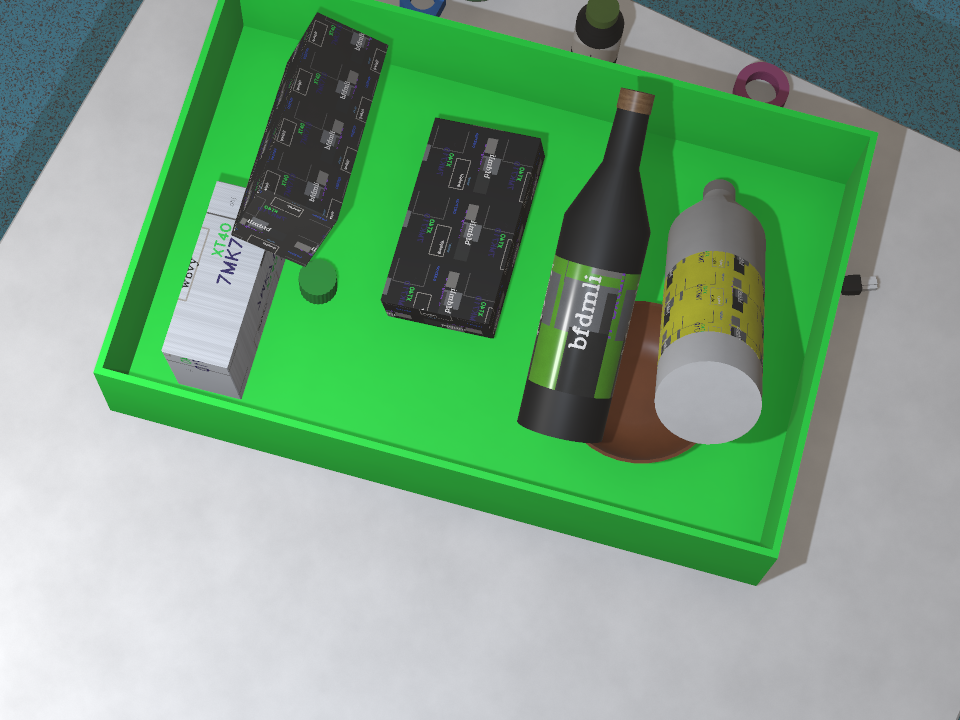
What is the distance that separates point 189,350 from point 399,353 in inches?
8.16

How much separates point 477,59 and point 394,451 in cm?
39.6

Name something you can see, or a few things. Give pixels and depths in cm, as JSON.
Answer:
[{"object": "cap", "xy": [318, 282], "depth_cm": 206.8}, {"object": "plug", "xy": [858, 284], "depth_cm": 210.1}]

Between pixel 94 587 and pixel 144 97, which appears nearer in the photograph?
pixel 94 587

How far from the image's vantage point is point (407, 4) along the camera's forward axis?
2.160 m

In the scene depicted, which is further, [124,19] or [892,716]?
[124,19]

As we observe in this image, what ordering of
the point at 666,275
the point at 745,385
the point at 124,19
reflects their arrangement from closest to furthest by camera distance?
the point at 745,385, the point at 666,275, the point at 124,19

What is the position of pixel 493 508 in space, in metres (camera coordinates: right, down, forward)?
(0.012, 0.131, 2.020)

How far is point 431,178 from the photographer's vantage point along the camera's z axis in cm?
208.4

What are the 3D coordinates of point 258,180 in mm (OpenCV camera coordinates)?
(-188, -153, 1941)

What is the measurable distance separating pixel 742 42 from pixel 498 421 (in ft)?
4.046

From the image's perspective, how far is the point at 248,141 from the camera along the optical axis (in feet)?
6.999

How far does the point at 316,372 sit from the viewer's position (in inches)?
81.53

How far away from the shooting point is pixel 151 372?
2.066m

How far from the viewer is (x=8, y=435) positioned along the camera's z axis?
204.7 centimetres

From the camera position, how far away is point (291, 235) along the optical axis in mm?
1953

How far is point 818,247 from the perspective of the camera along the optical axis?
212.2 centimetres

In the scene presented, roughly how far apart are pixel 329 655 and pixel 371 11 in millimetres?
577
